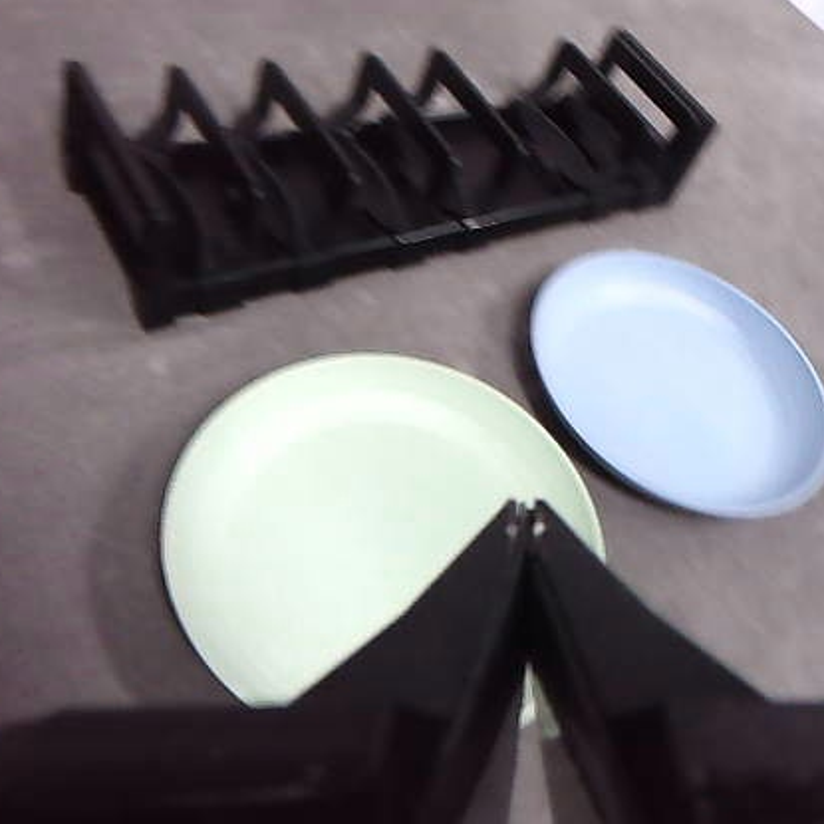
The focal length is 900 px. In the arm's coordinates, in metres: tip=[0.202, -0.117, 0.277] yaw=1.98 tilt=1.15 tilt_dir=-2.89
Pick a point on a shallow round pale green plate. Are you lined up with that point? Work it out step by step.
Shallow round pale green plate: at (332, 487)
Going straight down, the gripper lands: below the picture
Offset right in the picture ≈ -0.010 m
Offset up in the picture ≈ 0.178 m
Picture right, in the arm's axes = (cos(yaw), sin(yaw)) = (cos(1.98), sin(1.98)) = (-0.398, 0.917)
Picture up, in the arm's axes = (-sin(yaw), cos(yaw)) = (-0.917, -0.398)
Move = offset right × picture right + offset up × picture up = -0.010 × (-0.398, 0.917) + 0.178 × (-0.917, -0.398) = (-0.159, -0.080) m
New position = tip + move = (0.202, -0.117) + (-0.159, -0.080) = (0.043, -0.197) m
Length of the move = √((-0.159)² + (-0.080)²) = 0.178 m
Lined up (within 0.02 m)? 0.178 ≥ 0.02, so no
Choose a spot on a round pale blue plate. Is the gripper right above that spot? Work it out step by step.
Round pale blue plate: at (672, 372)
Going straight down, the gripper lands: below the picture
Offset right in the picture ≈ 0.186 m
Offset up in the picture ≈ 0.311 m
Picture right, in the arm's axes = (cos(yaw), sin(yaw)) = (cos(1.98), sin(1.98)) = (-0.398, 0.917)
Picture up, in the arm's axes = (-sin(yaw), cos(yaw)) = (-0.917, -0.398)
Move = offset right × picture right + offset up × picture up = 0.186 × (-0.398, 0.917) + 0.311 × (-0.917, -0.398) = (-0.359, 0.047) m
New position = tip + move = (0.202, -0.117) + (-0.359, 0.047) = (-0.157, -0.070) m
Length of the move = √((-0.359)² + 0.047²) = 0.362 m
Lined up (within 0.02 m)? 0.362 ≥ 0.02, so no
